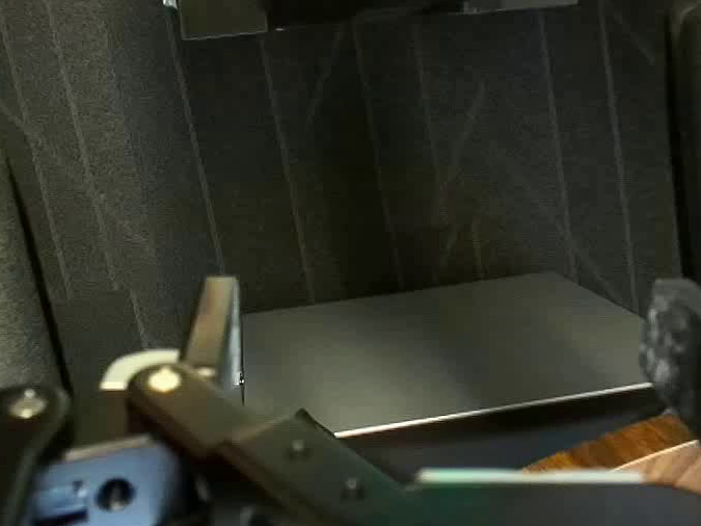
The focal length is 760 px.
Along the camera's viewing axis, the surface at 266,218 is 4.7 ft out.
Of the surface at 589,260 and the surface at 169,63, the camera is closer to the surface at 169,63.
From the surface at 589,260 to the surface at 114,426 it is 5.0 ft.
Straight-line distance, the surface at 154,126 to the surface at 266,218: 0.9 ft.
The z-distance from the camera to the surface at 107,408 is 0.4 ft.
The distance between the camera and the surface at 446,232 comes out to 4.9 ft.
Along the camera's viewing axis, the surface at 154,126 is 4.5 ft out.
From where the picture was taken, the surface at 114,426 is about 0.4 ft away.
